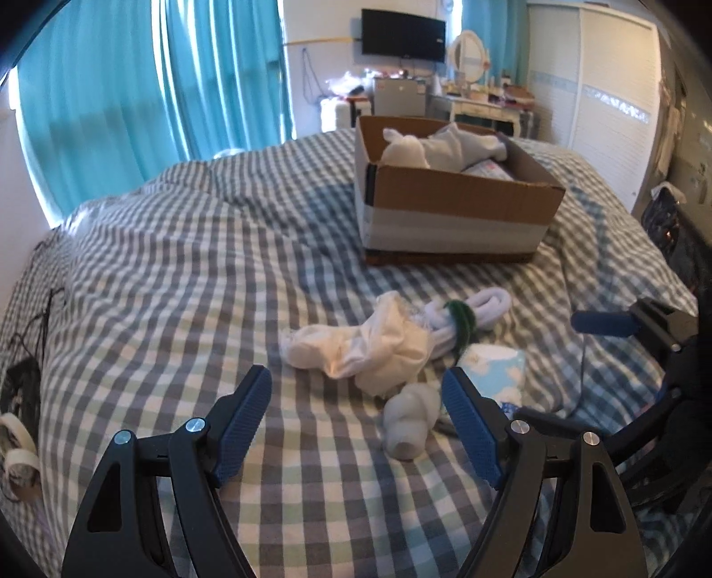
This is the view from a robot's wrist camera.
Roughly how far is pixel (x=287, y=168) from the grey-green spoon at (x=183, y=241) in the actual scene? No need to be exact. I don't see a grey-green spoon.
Need depth of the crumpled white cloth at (x=369, y=344) from the camera. No need to be exact. The distance from the camera to the crumpled white cloth at (x=369, y=344) comes out to 0.16 metres.
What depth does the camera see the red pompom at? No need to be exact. I can't see the red pompom here.
Where in the image can you see the cardboard box? (x=450, y=213)
